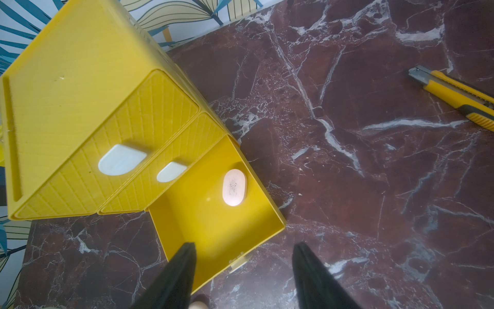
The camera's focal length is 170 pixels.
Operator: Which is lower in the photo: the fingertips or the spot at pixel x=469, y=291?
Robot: The spot at pixel x=469, y=291.
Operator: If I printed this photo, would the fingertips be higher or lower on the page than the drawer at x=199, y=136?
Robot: Lower.
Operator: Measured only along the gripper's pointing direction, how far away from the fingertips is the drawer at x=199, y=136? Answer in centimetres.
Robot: 16.2 centimeters.
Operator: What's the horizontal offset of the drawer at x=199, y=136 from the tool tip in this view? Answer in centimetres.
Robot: Left: 6.1 centimeters.
